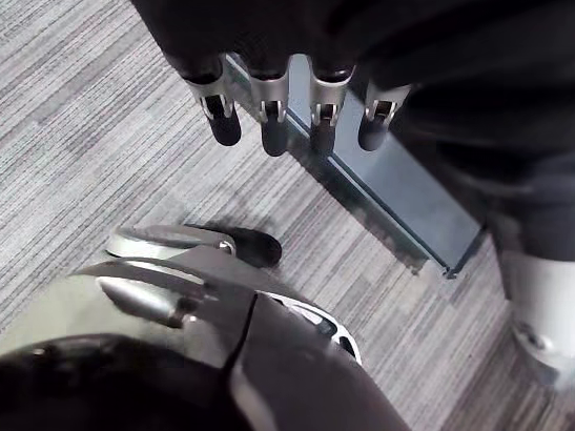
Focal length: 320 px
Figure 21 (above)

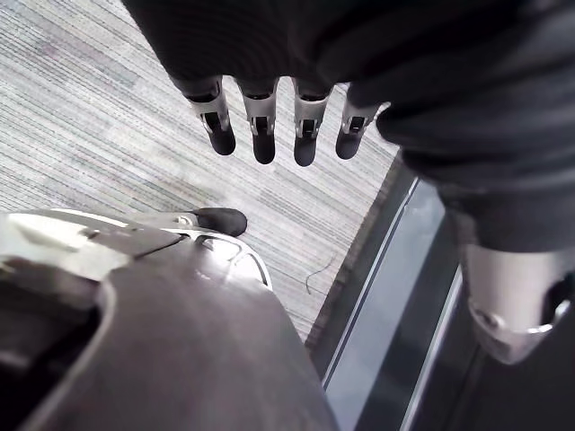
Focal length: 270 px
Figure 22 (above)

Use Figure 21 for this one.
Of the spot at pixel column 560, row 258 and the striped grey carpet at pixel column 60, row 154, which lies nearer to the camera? spot at pixel column 560, row 258
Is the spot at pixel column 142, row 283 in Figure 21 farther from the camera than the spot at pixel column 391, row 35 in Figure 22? Yep
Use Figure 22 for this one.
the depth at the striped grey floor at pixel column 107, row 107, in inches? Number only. 20.0
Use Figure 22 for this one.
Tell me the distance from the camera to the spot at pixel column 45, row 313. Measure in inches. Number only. 3.2
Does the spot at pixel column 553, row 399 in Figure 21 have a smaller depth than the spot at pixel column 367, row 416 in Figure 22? Nope
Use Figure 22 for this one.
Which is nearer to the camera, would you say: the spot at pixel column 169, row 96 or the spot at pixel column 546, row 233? spot at pixel column 546, row 233
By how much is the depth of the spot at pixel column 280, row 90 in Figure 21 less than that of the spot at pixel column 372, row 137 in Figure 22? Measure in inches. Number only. 21.5
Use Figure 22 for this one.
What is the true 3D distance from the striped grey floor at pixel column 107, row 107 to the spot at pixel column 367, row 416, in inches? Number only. 30.4
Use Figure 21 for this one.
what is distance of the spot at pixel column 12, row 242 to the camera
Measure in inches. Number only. 20.4
